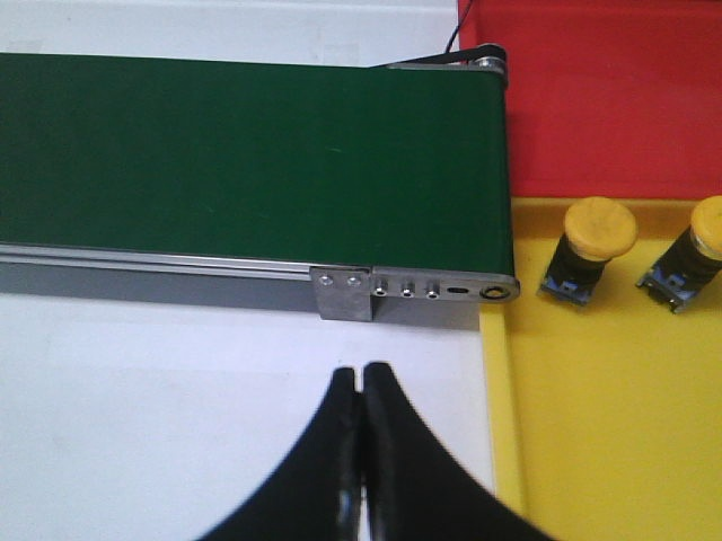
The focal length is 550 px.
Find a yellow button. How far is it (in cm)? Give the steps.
Location: (600, 225)
Edge pixels: (564, 228), (636, 228)
Size in pixels = 636 − 564 = 72 px
Real size ≈ 3.7 cm
Depth = focal length × real size ÷ size in pixels = 550 × 3.7 ÷ 72 = 28.3 cm
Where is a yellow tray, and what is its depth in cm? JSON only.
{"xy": [605, 391], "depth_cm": 33.2}
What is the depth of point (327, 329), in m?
0.36
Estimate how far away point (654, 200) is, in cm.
36.1
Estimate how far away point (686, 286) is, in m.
0.33
